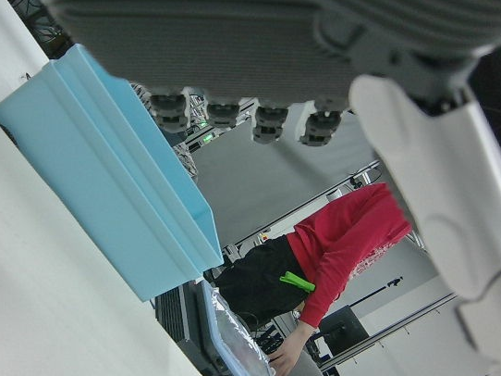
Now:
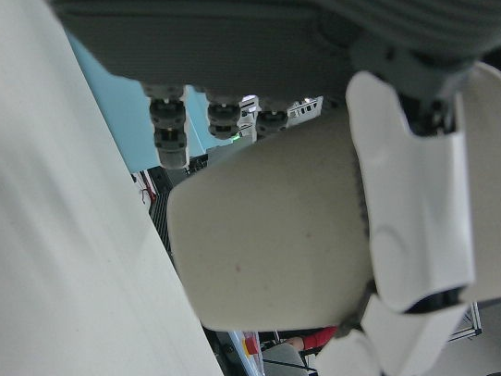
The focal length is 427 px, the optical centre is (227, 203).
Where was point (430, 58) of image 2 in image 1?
on the gripper
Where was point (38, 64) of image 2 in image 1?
[65, 270]
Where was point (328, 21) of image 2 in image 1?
on the gripper
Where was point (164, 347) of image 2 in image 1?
out of view
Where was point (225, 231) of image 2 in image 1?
out of view
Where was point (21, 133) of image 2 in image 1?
[75, 355]
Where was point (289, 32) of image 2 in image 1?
on the gripper
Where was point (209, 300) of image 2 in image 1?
out of view
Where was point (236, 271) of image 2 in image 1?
out of view
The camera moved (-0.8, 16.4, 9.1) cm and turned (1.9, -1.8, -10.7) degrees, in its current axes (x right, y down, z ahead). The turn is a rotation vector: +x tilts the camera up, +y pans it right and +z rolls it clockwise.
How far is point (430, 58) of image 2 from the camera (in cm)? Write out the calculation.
Same point in image 1: it moves with the camera, so can't triangulate
Depth ≈ 6.6 cm
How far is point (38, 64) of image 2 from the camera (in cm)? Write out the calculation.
Same point in image 1: (65, 270)
Lens distortion: small
Corrected for the turn = (65, 270) rotated by (-1.9, 1.8, 10.7) degrees = (69, 254)
Disparity in y = 254 - 64 = 190 px
Pixels from centre = 254 - 203 = 51 px
Depth = (focal length · move down - pixels from centre · move ahead) / disparity = (427 · 16.4 - 51 · 9.1) / 190 = (7002.8 - 464.1) / 190 = 6538.7 / 190 = 34.4 cm
